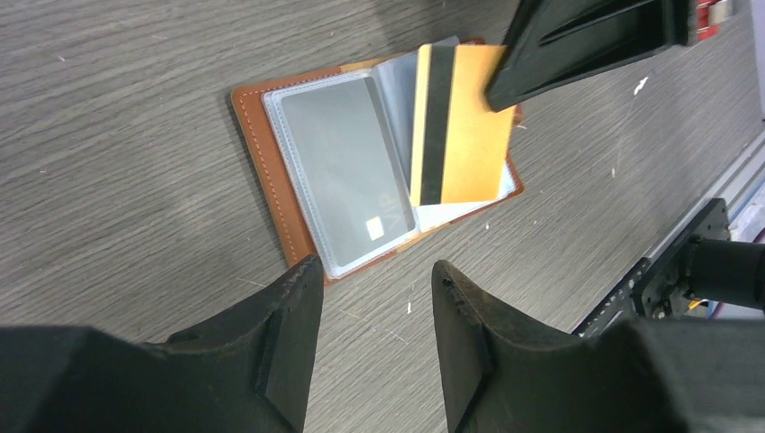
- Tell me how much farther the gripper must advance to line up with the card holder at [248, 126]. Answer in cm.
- Roughly 6.1 cm
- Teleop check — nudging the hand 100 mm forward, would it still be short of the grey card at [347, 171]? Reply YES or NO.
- NO
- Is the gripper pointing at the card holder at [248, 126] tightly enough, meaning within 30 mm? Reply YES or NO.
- NO
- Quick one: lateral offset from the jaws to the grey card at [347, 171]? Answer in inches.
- Left 0.6 in
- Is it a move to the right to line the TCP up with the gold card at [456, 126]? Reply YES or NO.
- YES
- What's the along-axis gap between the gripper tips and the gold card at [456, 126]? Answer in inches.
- Roughly 3.3 in
